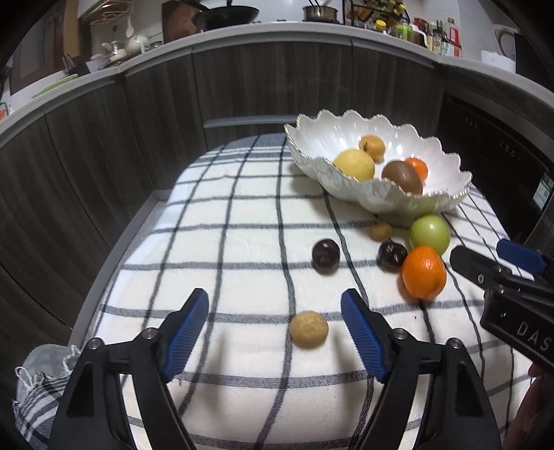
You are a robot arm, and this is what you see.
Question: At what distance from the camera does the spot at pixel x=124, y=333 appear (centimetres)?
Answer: 14

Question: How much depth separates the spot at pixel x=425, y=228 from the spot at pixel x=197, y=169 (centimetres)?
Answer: 17

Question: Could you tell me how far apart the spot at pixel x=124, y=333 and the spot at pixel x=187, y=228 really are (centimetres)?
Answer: 14

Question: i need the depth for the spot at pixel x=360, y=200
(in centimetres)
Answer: 21

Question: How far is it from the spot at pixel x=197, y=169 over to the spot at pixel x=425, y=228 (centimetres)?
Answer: 35

